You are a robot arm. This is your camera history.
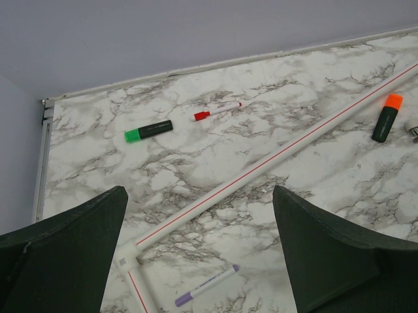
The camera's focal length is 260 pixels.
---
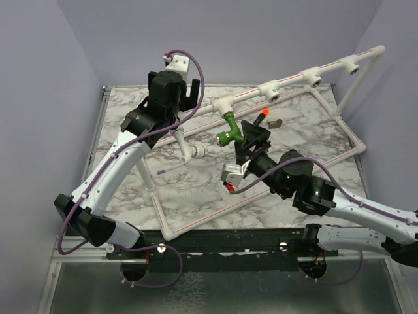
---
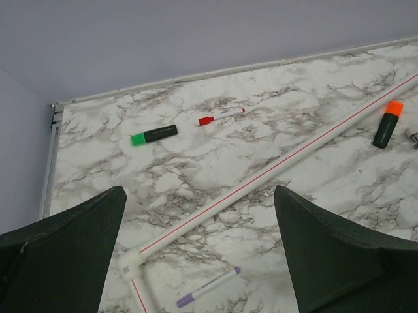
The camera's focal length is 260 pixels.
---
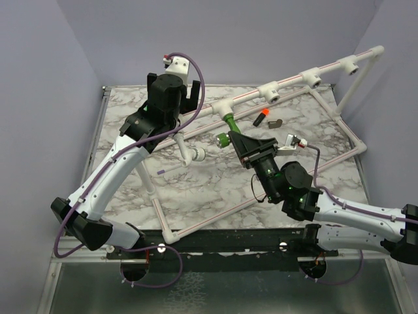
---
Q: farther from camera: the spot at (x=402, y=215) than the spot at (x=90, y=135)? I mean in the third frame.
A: No.
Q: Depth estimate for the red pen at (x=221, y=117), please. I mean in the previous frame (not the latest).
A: I'd estimate 0.57 m.
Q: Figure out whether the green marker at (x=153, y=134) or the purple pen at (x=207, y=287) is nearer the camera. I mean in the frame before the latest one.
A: The purple pen, by the look of it.
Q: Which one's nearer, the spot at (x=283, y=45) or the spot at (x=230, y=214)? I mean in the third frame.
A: Should be the spot at (x=230, y=214).
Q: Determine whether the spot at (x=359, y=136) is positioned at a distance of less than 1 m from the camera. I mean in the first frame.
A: Yes.
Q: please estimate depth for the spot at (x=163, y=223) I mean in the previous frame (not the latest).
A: Its depth is about 0.50 m.
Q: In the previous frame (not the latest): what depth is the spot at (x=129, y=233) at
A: About 0.50 m from the camera.
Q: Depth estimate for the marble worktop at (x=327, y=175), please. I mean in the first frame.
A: About 0.48 m.
